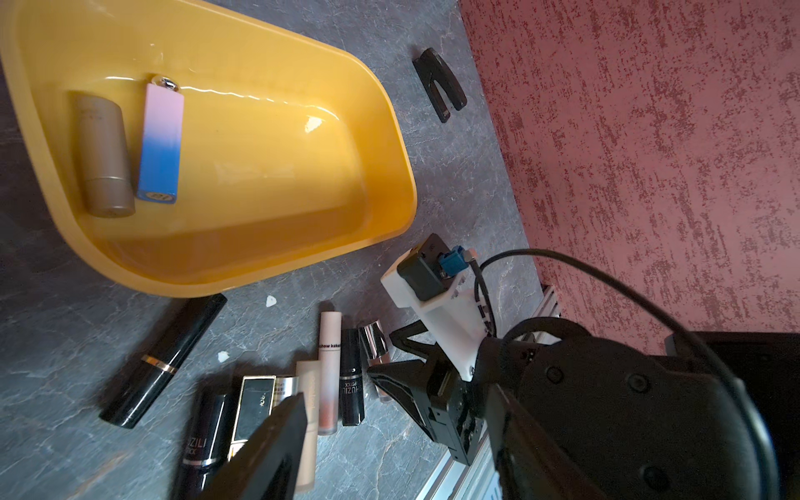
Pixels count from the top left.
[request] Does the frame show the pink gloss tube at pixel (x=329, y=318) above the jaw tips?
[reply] yes
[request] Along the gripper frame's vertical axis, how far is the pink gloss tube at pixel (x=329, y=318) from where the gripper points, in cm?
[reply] 7.7 centimetres down
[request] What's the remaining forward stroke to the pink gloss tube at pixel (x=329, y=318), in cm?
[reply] 13.4 centimetres
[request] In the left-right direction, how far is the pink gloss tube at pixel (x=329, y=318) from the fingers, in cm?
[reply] 6.0 centimetres to the left
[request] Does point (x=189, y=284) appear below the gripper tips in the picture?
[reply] no
